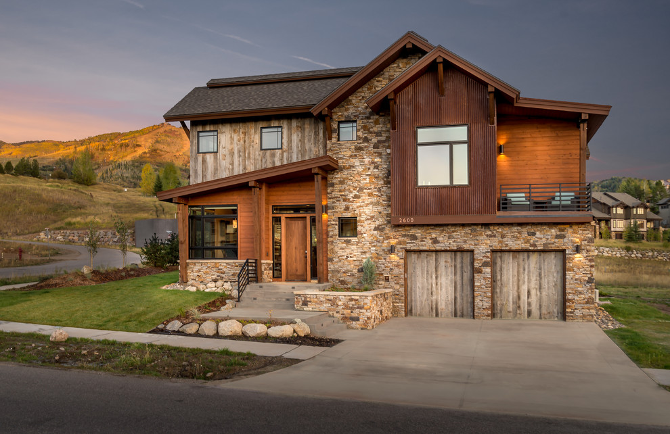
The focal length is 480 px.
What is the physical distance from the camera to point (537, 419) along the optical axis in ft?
20.5

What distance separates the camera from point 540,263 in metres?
14.9

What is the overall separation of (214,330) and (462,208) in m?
8.17

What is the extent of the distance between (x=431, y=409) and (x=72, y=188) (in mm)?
70812

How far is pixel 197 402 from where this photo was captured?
6.80 m

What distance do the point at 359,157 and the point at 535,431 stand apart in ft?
38.6

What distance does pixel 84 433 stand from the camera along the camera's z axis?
5.57 metres

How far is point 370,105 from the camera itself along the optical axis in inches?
610

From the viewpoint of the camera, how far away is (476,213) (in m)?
14.9

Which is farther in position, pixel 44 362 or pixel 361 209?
pixel 361 209

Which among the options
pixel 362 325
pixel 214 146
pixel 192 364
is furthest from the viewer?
pixel 214 146

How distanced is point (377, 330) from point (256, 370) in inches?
201

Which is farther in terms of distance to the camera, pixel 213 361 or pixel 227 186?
pixel 227 186

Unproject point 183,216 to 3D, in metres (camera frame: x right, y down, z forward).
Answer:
(-5.46, -0.01, 17.52)

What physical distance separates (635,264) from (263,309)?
128 ft

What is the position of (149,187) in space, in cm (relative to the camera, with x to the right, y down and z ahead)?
(-2806, -445, 7325)

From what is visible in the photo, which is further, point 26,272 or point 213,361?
point 26,272

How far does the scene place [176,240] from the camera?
24.8 m

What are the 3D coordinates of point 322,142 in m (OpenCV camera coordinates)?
(-0.46, -2.73, 17.69)

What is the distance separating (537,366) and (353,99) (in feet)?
35.1

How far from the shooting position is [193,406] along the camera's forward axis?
6.61 metres

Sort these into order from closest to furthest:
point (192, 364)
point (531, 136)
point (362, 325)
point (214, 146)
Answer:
1. point (192, 364)
2. point (362, 325)
3. point (531, 136)
4. point (214, 146)

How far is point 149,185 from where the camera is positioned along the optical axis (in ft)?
240
